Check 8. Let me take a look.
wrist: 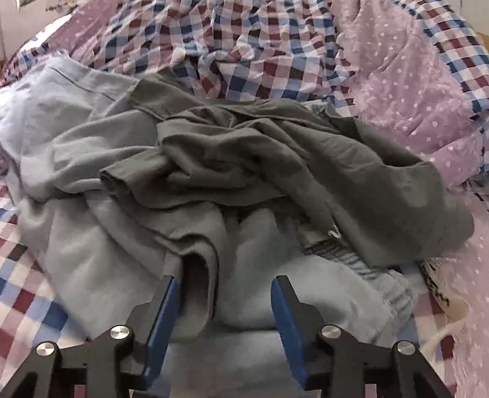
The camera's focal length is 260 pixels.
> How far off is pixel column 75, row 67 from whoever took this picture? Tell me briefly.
Maybe 40.4 centimeters.
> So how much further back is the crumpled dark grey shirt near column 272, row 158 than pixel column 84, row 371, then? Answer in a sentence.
It's 15.9 centimeters deeper.
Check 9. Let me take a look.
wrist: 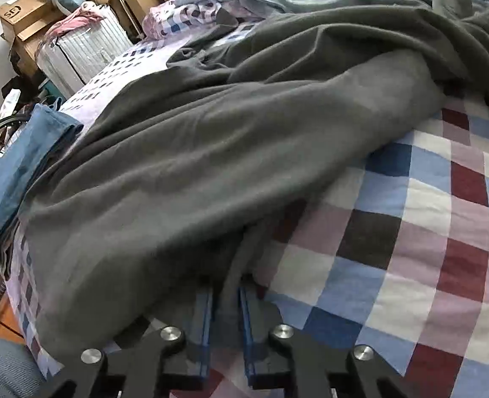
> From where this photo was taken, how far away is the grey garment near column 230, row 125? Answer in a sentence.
I'd estimate 14.4 centimeters.
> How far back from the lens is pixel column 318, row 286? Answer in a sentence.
Its depth is about 10.1 centimeters.
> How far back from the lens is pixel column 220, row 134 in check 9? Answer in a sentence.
It's roughly 14.6 centimeters from the lens.
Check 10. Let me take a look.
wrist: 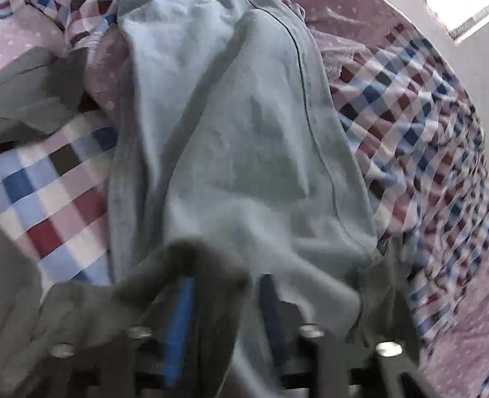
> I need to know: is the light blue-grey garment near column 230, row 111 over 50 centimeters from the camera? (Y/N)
N
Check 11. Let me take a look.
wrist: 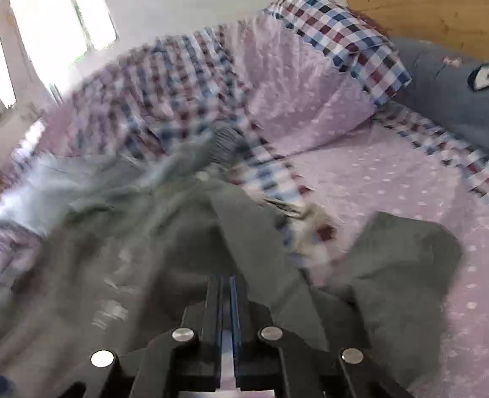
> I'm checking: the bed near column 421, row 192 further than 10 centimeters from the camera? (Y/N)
Y
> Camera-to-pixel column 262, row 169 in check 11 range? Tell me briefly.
Roughly 46.9 centimeters from the viewpoint.
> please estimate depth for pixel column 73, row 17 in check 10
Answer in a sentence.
Its depth is about 19.6 centimeters.
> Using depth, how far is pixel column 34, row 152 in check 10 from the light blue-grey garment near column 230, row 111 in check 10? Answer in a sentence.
The distance is about 17.1 centimeters.
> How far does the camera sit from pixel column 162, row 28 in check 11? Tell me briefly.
Roughly 96.1 centimeters from the viewpoint.
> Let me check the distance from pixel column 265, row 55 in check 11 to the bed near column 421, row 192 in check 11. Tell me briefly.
Somewhere around 51.9 centimeters.
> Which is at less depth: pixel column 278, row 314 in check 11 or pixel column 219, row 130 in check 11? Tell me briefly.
Going with pixel column 278, row 314 in check 11.
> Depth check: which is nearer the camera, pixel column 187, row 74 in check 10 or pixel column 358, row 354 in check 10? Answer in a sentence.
Pixel column 358, row 354 in check 10 is the nearer one.
